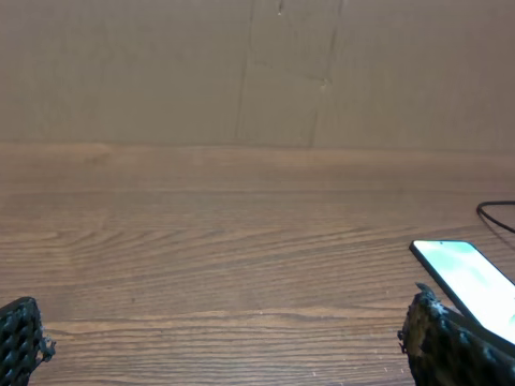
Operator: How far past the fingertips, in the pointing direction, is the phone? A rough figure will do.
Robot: 19 cm
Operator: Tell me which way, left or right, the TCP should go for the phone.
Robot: right
